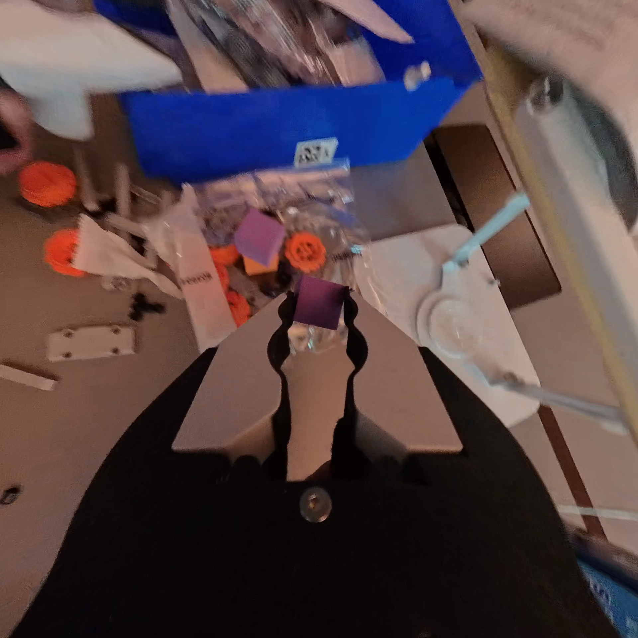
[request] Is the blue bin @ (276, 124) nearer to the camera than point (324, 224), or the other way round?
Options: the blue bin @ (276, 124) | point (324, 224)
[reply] the blue bin @ (276, 124)
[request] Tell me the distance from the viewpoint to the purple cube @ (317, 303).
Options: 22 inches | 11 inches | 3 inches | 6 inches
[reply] 6 inches
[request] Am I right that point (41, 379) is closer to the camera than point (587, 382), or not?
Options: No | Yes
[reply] Yes
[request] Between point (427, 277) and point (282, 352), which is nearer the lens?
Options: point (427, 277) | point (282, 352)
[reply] point (282, 352)
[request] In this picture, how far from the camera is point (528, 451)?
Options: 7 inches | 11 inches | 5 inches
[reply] 11 inches
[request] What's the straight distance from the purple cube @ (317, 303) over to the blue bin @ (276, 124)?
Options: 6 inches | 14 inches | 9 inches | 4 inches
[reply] 6 inches
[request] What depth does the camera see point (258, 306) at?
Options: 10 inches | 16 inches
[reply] 10 inches
